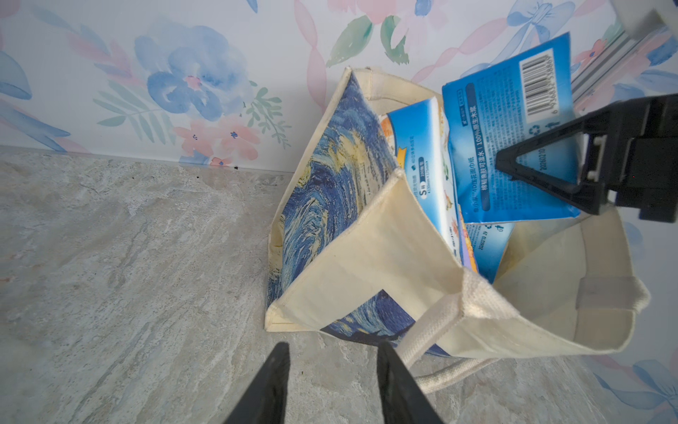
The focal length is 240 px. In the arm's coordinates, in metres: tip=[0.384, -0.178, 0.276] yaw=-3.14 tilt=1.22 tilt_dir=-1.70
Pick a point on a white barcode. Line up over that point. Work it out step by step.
White barcode: pixel (537, 69)
Where the gripper would land: (258, 409)
Gap right in the picture ≈ 0.136 m
Gap up in the picture ≈ 0.177 m
Picture right, in the arm's axes = (cos(yaw), sin(yaw)) = (cos(-3.14), sin(-3.14)) = (-1.000, -0.002)
Picture up, in the arm's axes = (-sin(yaw), cos(yaw)) = (0.002, -1.000)
Move = gap right · picture right + gap up · picture up = 0.136 · (-1.000, -0.002) + 0.177 · (0.002, -1.000) = (-0.136, -0.177) m
Target = tip + move = (0.384, -0.178) + (-0.136, -0.177) = (0.248, -0.355) m
Length of the move = √((-0.136)² + (-0.177)²) = 0.223 m
Lined up before moving (within 0.02 m)? 0.223 ≥ 0.02, so no
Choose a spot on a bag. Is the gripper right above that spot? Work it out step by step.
Bag: pixel (366, 272)
Where the gripper would land: (258, 409)
Gap right in the picture ≈ 0.045 m
Gap up in the picture ≈ 0.067 m
Picture right, in the arm's axes = (cos(yaw), sin(yaw)) = (cos(-3.14), sin(-3.14)) = (-1.000, -0.002)
Picture up, in the arm's axes = (-sin(yaw), cos(yaw)) = (0.002, -1.000)
Move = gap right · picture right + gap up · picture up = 0.045 · (-1.000, -0.002) + 0.067 · (0.002, -1.000) = (-0.045, -0.067) m
Target = tip + move = (0.384, -0.178) + (-0.045, -0.067) = (0.339, -0.245) m
Length of the move = √((-0.045)² + (-0.067)²) = 0.081 m
Lined up (within 0.02 m)? 0.081 ≥ 0.02, so no
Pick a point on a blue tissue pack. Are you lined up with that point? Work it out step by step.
Blue tissue pack: pixel (509, 102)
Where the gripper would land: (258, 409)
Gap right in the picture ≈ 0.133 m
Gap up in the picture ≈ 0.173 m
Picture right, in the arm's axes = (cos(yaw), sin(yaw)) = (cos(-3.14), sin(-3.14)) = (-1.000, -0.002)
Picture up, in the arm's axes = (-sin(yaw), cos(yaw)) = (0.002, -1.000)
Move = gap right · picture right + gap up · picture up = 0.133 · (-1.000, -0.002) + 0.173 · (0.002, -1.000) = (-0.133, -0.173) m
Target = tip + move = (0.384, -0.178) + (-0.133, -0.173) = (0.251, -0.351) m
Length of the move = √((-0.133)² + (-0.173)²) = 0.218 m
Lined up (within 0.02 m)? 0.218 ≥ 0.02, so no
